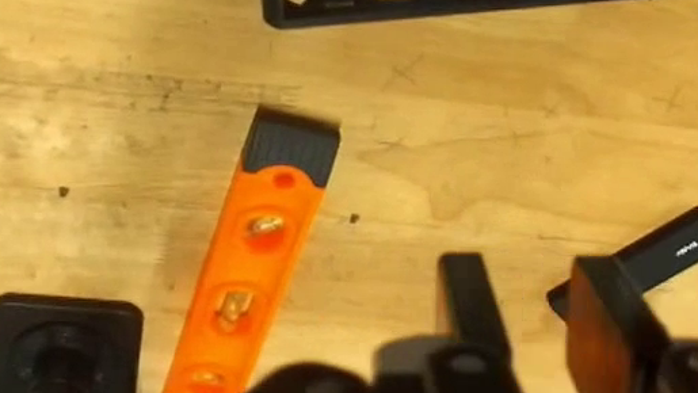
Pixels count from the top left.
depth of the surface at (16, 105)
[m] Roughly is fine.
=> 0.44 meters.
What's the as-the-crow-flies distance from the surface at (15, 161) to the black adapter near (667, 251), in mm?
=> 325 millimeters.
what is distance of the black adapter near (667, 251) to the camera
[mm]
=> 514 millimeters.
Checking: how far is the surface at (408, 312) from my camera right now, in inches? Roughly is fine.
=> 21 inches.
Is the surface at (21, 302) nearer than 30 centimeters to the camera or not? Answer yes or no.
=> No.
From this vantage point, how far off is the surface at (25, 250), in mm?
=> 490 millimeters.
